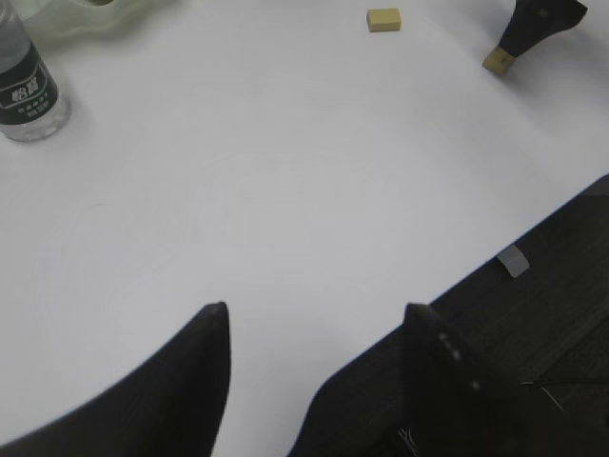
Seen from the wrist camera, the bottle is offset from the fingertips by 0.218 metres to the left.
In the pointing direction, the distance still to close between the jaws and the bottle is 0.277 metres.
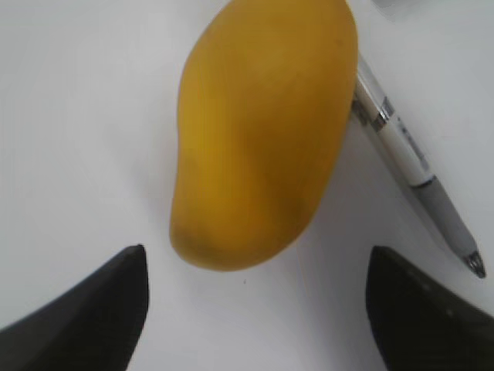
Seen from the wrist camera, the pen is offset from the fingertips by 0.053 metres to the right.
In the pointing direction, the distance still to close between the jaws and the yellow mango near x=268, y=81 is 0.026 metres.
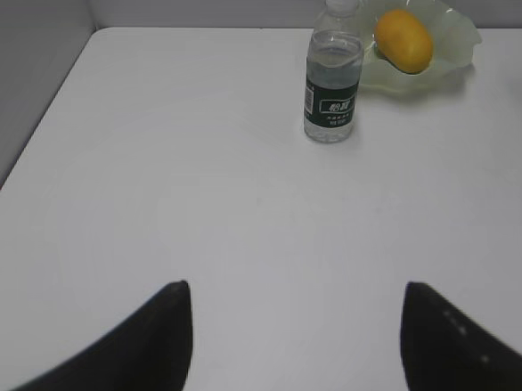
Seen from the wrist camera, the bottle near x=335, y=52 is offset from the fingertips by 0.046 metres to the right.
In the pointing direction, the distance still to close between the jaws and the bottle near x=335, y=52 is 0.361 metres.
